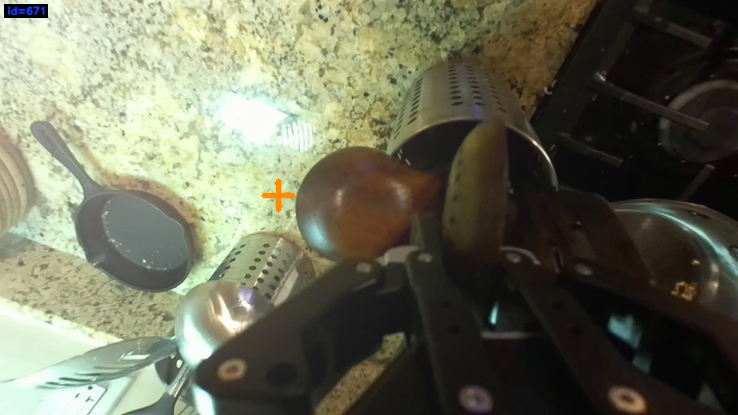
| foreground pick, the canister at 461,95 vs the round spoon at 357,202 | The round spoon |
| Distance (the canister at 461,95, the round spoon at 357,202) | 124 millimetres |
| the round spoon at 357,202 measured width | 68 millimetres |
